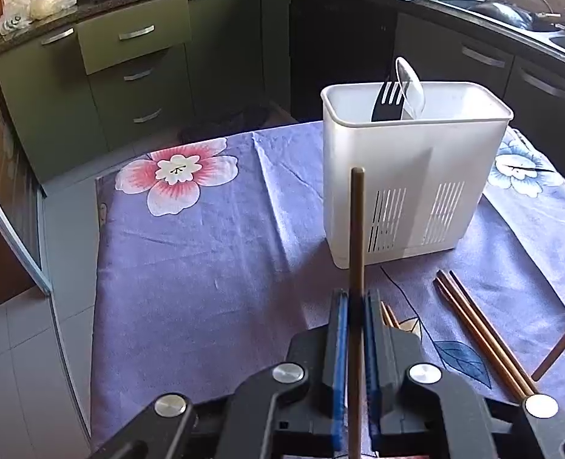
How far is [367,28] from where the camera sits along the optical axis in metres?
1.069

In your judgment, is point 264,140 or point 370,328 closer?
point 370,328

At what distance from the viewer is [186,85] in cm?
166.9

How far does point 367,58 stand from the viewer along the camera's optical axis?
1.142m

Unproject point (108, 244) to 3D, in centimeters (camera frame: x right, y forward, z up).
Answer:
(-19.6, 38.7, -1.9)

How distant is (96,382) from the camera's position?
27.7 centimetres

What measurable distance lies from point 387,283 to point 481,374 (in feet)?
0.392

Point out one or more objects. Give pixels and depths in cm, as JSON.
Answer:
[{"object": "spoon", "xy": [411, 92], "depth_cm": 27.3}, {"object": "white utensil holder", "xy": [416, 176], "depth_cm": 26.7}, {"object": "purple flowered tablecloth", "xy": [210, 273], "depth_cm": 35.3}, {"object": "wooden chopstick", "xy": [357, 225], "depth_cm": 11.4}]

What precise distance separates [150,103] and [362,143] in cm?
164.5

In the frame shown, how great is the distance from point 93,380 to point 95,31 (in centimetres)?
138.9

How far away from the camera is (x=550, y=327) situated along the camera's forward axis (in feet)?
0.893

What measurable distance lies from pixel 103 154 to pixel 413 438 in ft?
6.188

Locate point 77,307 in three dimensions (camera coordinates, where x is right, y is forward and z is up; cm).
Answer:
(-74.9, 118.1, -28.0)

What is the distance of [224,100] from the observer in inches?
72.57

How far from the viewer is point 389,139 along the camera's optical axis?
0.237 m

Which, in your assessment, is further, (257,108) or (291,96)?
(257,108)

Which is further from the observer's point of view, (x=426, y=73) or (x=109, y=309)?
(x=426, y=73)

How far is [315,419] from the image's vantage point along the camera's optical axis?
0.073 metres
